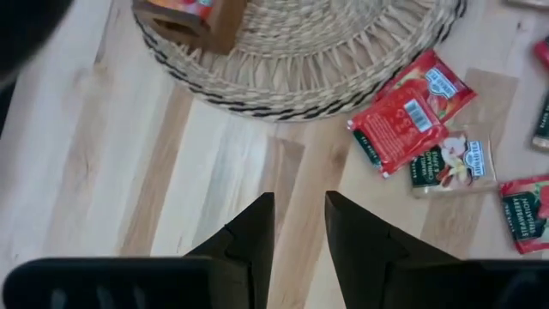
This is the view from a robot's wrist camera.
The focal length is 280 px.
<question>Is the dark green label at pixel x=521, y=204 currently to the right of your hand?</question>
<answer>yes</answer>
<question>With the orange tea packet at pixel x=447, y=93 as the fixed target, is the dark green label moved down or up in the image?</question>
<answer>up</answer>
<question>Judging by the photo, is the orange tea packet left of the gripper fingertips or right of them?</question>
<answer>right</answer>
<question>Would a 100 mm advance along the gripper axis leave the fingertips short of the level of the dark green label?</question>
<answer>yes</answer>
